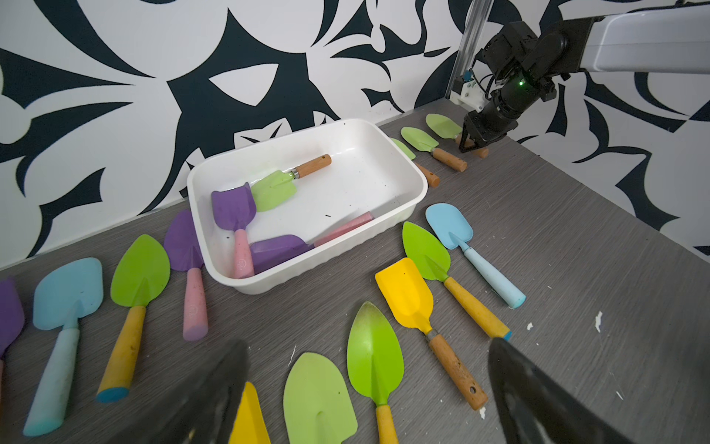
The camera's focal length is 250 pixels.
Relative to the gripper, the white storage box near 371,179 is on the right.
The lateral shift required before the jaws line up with the purple shovel near 181,244 is 29.0 cm left.
The approach-axis offset between the TCP and the white storage box is 42.8 cm.
In the pointing direction, the distance still to close between the jaws and the purple shovel near 181,244 is 26.9 cm.
